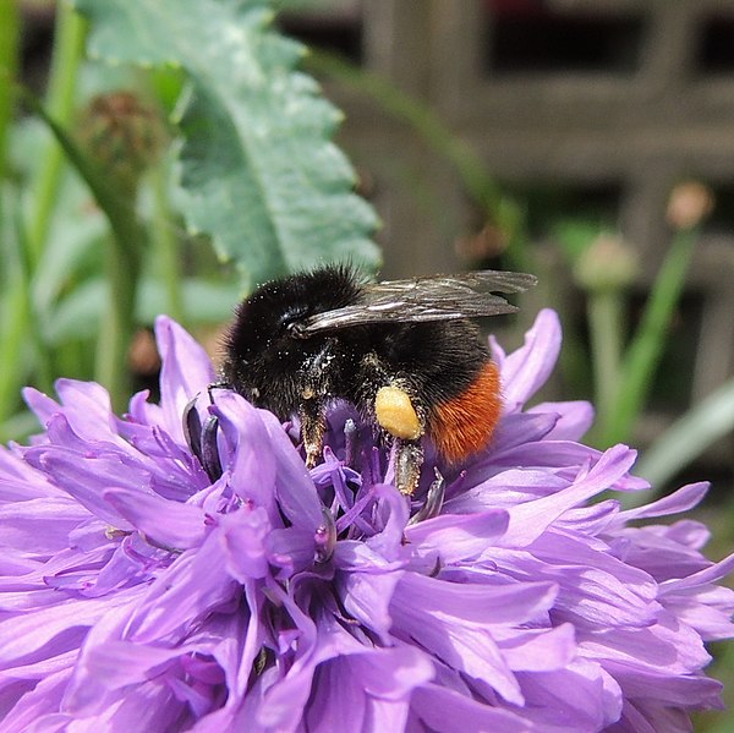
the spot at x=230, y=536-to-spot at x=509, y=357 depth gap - 2 cm
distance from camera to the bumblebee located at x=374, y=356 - 8 cm
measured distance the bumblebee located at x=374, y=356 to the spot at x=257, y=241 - 2 cm
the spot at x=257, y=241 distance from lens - 10 cm
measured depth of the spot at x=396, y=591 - 7 cm
